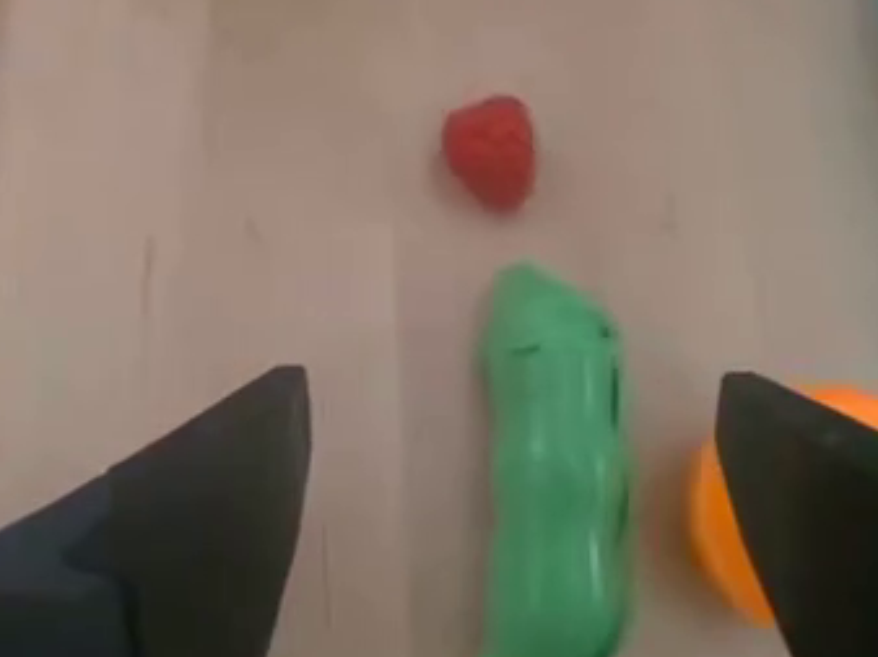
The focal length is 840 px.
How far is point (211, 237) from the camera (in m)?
0.20
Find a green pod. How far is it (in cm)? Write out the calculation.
Position in the image: (559, 570)
Opposite edges: (495, 489), (627, 491)
Apparent size = √((627 - 495)² + (491 - 489)²) = 132 px
True size ≈ 2.7 cm
Distance from the camera = focal length × true size / apparent size = 840 × 2.7 / 132 = 17.2 cm
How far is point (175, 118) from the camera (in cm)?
20.8
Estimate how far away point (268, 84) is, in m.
0.21
